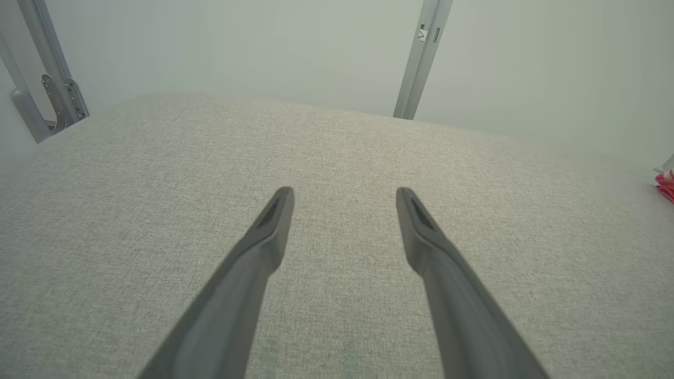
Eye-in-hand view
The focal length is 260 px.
Question: What's the length of the vector from the point at 566,109 to the point at 291,121?
A: 33.8 in B: 20.3 in
Answer: A

Question: Where along the depth axis is the point at 137,92, counting from the camera?
A: 29.9 in B: 53.8 in
Answer: A

Question: Give the 3D distance separating the point at 183,298 and the point at 121,91.
A: 18.7 in B: 35.1 in C: 123.0 in D: 65.6 in
Answer: B

